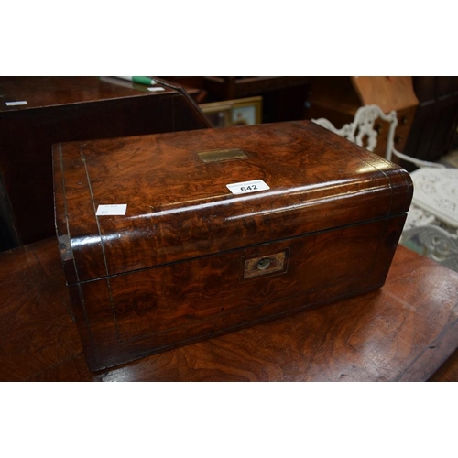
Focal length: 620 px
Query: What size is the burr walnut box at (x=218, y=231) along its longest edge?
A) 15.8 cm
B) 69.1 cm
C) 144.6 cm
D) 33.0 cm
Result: D
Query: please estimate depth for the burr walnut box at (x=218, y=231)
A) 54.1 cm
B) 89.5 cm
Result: A
